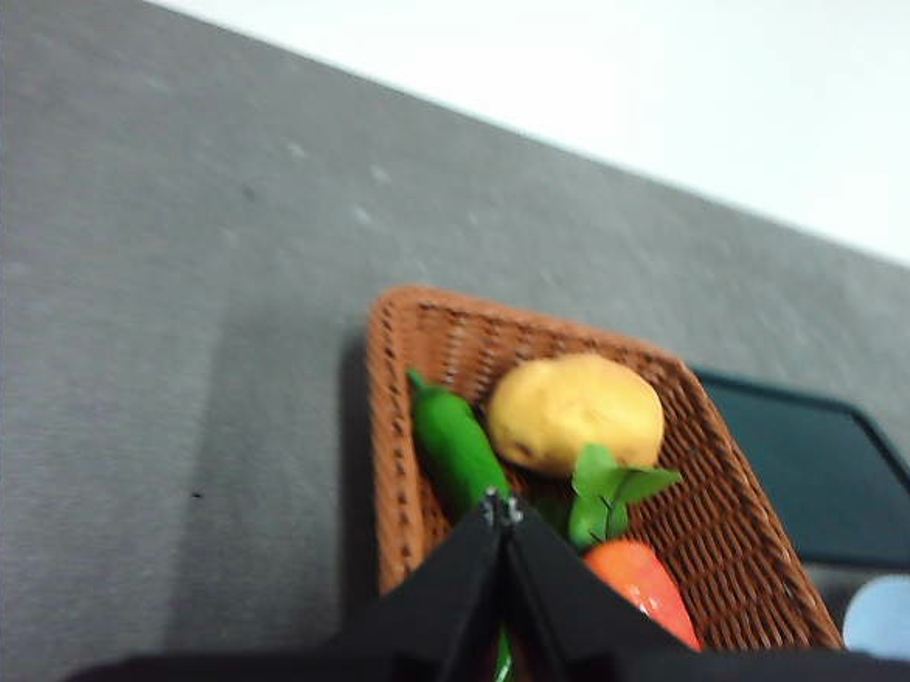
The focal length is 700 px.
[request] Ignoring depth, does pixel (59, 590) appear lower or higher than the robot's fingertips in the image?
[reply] lower
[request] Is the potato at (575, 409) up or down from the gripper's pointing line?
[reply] down
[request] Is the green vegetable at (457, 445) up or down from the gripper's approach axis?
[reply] down
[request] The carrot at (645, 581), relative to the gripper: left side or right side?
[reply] right
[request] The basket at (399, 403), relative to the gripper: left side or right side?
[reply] left
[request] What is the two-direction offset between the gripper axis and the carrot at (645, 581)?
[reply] 0.059 m right, 0.110 m down
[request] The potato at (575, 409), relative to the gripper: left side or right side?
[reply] right
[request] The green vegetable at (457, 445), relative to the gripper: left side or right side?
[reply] left
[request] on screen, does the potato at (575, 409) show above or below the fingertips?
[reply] above
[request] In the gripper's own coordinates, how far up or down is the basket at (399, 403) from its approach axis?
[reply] 0.042 m down
